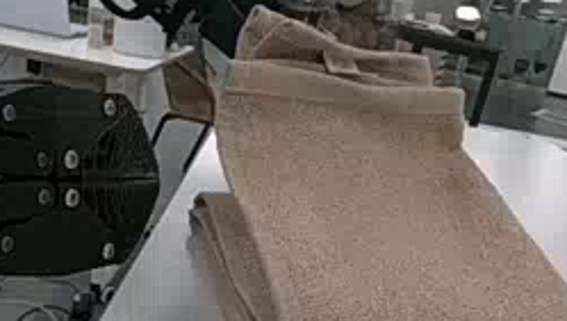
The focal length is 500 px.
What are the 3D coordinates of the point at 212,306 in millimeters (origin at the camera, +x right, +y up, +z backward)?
(-39, -83, -282)

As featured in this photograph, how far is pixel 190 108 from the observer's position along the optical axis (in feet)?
7.164

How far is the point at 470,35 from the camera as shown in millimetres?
1909

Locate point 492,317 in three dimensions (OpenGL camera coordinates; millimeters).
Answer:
(105, -79, -237)

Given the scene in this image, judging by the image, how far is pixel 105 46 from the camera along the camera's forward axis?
133.4 centimetres

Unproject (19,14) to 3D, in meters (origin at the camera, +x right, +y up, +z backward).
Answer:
(-0.697, 0.386, -1.378)

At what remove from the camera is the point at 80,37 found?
4.711 feet

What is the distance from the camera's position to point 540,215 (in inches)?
20.20

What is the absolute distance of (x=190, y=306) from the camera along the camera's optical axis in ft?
0.916

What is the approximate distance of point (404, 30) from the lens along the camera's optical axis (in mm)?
1924

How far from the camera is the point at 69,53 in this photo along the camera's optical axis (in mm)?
1228

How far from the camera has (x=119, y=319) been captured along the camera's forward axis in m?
0.258
